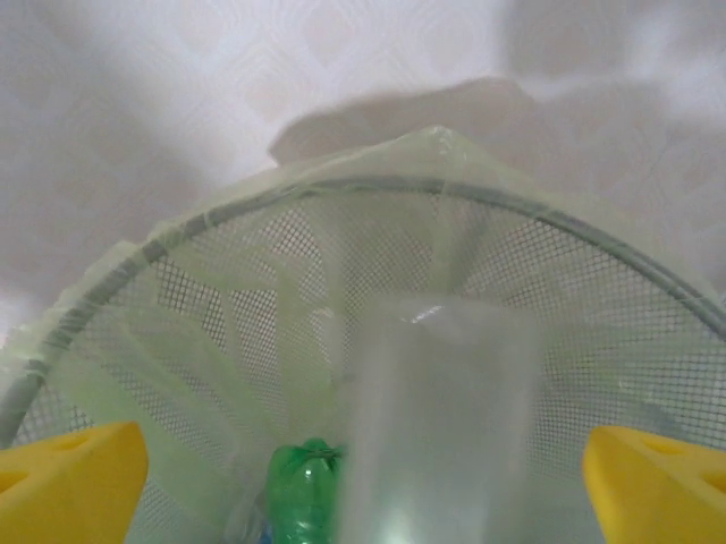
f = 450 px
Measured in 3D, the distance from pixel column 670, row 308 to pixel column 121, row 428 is 20.9cm.
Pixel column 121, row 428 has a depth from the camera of 8.6cm.
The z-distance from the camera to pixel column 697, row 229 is 33.3cm.
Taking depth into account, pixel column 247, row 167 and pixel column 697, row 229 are 32.9cm apart.
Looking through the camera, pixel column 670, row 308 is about 19.1cm away.
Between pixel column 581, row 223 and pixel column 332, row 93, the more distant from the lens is pixel column 332, row 93.
